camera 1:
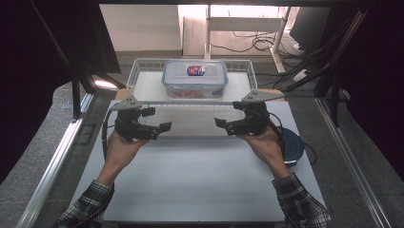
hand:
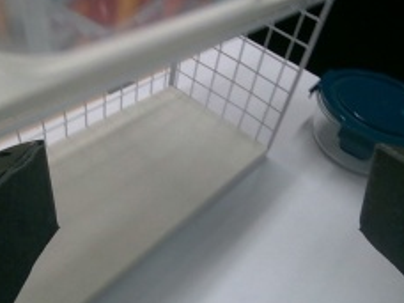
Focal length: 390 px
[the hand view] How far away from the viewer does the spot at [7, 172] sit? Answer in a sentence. Looking through the camera, the spot at [7, 172] is about 8.2 centimeters away.
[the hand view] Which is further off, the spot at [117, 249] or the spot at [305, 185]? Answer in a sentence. Comparing the spot at [117, 249] with the spot at [305, 185], the object at greater depth is the spot at [305, 185].
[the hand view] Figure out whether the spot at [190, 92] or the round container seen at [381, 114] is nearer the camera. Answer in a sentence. Of the round container seen at [381, 114] and the spot at [190, 92], the one in front from the camera's view is the round container seen at [381, 114].
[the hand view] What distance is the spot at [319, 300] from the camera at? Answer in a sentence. The z-distance from the camera to the spot at [319, 300] is 32.9 centimeters.
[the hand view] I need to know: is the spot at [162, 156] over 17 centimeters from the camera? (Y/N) Y.
